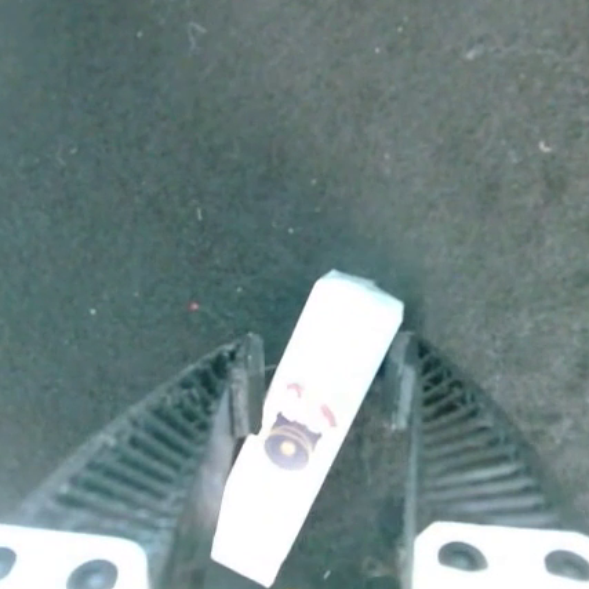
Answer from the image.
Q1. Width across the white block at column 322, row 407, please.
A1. 17 mm, roughly.

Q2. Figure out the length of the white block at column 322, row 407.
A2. My estimate is 69 mm.

